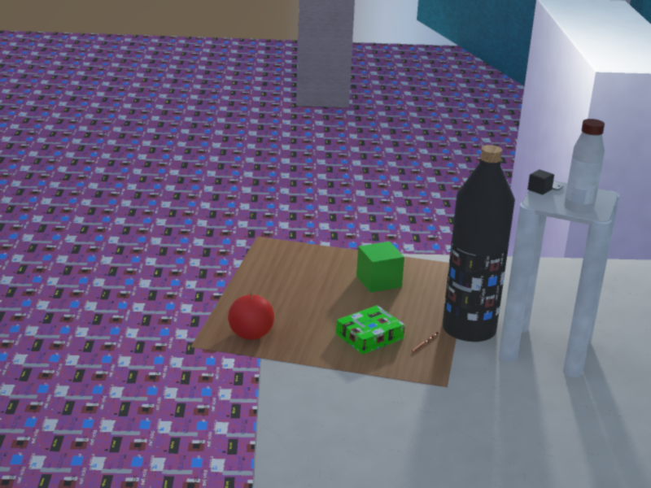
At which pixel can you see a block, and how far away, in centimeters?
(380, 267), 172.6 centimeters

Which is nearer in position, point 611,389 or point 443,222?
point 611,389

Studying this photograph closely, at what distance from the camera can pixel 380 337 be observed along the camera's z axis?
1.584 metres

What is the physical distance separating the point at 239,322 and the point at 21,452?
1399mm

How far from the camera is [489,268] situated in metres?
1.561

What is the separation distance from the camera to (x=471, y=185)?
1525 millimetres

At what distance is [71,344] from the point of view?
3172 mm

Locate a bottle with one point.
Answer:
(585, 167)

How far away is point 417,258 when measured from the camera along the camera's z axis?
1862 mm

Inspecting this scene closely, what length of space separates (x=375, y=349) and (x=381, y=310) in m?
0.078

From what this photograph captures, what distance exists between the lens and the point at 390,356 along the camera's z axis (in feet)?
5.166

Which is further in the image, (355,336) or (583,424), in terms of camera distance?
(355,336)

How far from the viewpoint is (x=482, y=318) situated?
1.602 metres

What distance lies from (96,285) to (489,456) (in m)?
2.350

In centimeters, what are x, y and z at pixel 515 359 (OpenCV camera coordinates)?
(29.3, 17.7, 157.9)

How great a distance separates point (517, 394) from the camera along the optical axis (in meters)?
1.503

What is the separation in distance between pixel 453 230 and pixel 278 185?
2.737 m

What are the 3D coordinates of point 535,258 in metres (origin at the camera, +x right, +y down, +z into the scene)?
(0.326, 0.022, 1.590)

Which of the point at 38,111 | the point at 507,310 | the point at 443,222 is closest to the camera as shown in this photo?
the point at 507,310
